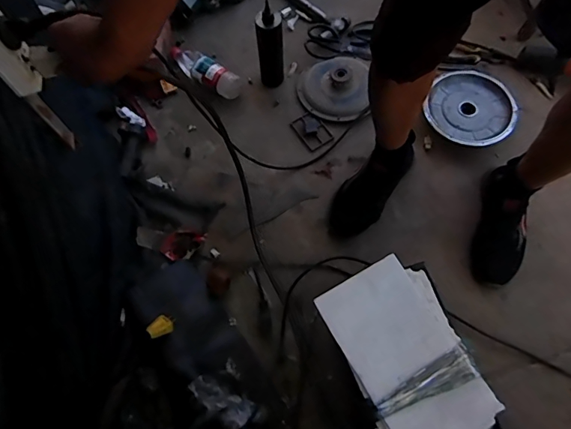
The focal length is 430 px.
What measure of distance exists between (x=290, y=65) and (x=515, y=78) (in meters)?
0.547

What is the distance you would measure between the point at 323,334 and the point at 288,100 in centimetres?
57.2

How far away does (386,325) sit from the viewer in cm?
69.7

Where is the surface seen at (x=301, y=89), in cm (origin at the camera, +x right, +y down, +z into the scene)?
(4.0, -30.8, 105.2)

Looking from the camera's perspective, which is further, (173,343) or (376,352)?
(173,343)

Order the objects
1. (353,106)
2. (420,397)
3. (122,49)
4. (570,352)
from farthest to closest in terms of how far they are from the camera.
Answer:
(353,106), (570,352), (420,397), (122,49)

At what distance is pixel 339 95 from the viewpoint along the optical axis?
3.331 feet

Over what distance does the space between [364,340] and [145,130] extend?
0.670 metres

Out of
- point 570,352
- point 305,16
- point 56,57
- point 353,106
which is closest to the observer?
point 56,57

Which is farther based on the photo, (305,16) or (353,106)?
(305,16)

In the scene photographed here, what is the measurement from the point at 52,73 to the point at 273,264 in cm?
52.6

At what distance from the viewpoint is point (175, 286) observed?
0.855 meters

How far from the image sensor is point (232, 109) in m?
1.037

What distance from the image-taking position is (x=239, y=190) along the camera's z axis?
951mm

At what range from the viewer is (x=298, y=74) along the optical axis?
1.075 metres

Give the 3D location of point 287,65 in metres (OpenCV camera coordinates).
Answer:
(0.005, -0.375, 1.077)

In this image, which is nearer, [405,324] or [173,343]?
[405,324]

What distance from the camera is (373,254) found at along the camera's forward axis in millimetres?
881

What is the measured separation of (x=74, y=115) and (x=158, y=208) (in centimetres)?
27.5

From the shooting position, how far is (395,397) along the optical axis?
0.650 m

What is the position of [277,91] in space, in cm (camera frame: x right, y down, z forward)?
(-2.0, -30.6, 106.6)

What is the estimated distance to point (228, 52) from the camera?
1.093m

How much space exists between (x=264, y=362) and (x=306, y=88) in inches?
24.75
